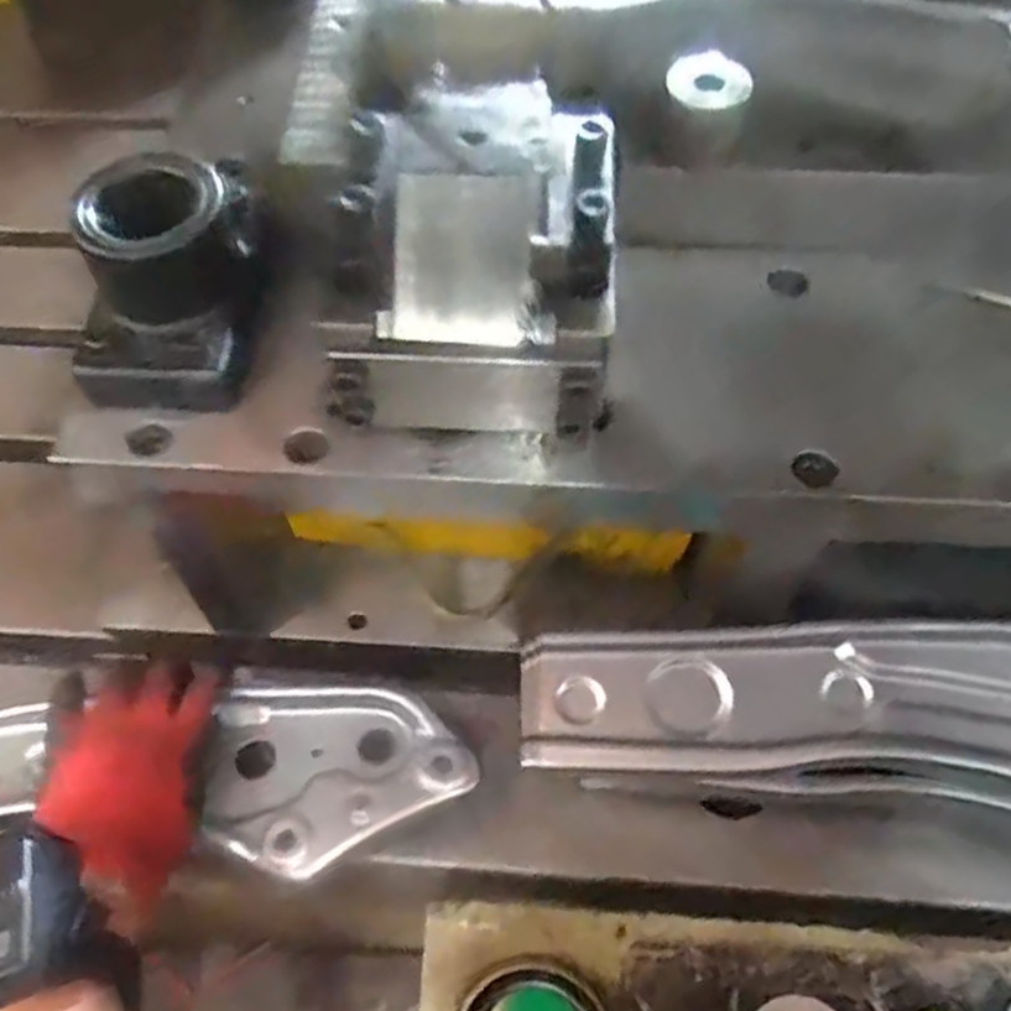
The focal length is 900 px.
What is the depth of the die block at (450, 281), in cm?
41.6
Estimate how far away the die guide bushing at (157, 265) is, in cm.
44.3
